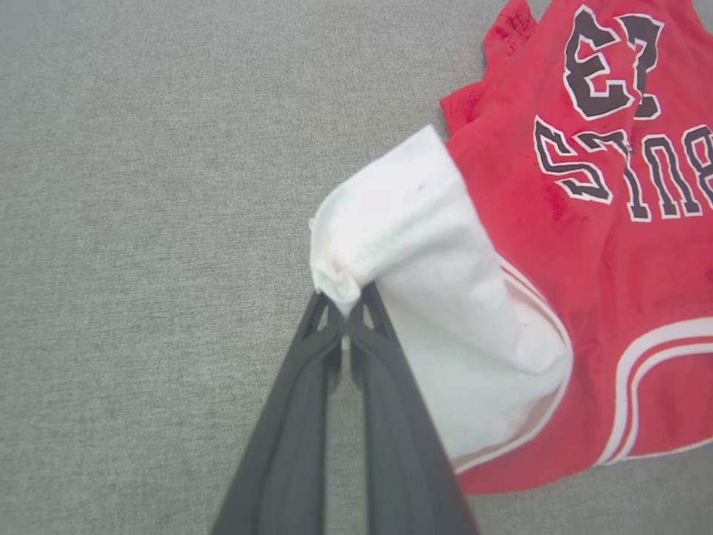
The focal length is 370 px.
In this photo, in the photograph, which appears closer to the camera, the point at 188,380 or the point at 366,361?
the point at 366,361

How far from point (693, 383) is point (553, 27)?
23.1 centimetres

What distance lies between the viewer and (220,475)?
0.154m

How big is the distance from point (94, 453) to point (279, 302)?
10.0 centimetres

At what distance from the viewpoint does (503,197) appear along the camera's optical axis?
19.7 cm

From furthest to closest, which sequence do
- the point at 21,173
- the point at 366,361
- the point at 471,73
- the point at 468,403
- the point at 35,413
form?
the point at 471,73, the point at 21,173, the point at 35,413, the point at 468,403, the point at 366,361

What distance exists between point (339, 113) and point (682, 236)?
8.41 inches

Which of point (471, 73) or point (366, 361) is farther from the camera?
point (471, 73)

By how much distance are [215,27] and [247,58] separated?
49mm

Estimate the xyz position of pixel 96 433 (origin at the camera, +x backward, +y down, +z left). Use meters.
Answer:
(-0.155, 0.071, 0.112)

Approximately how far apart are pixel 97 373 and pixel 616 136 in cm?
30.9

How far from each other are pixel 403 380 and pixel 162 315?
0.478ft

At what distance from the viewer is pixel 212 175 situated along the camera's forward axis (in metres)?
0.202

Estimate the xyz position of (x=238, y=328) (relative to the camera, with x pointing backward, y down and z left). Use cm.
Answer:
(-17.2, 2.9, 5.6)

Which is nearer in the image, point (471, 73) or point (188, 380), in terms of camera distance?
point (188, 380)

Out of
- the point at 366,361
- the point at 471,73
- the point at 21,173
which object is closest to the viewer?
the point at 366,361

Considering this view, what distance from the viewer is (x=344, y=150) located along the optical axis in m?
0.212

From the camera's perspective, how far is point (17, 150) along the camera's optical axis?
207 millimetres

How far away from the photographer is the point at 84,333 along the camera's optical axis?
0.552 ft

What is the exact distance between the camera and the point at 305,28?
0.261 metres

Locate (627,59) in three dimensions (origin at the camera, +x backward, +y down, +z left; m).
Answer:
(-0.229, -0.139, -0.182)

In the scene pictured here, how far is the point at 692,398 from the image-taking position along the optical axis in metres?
0.161

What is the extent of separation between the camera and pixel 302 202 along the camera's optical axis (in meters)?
0.198
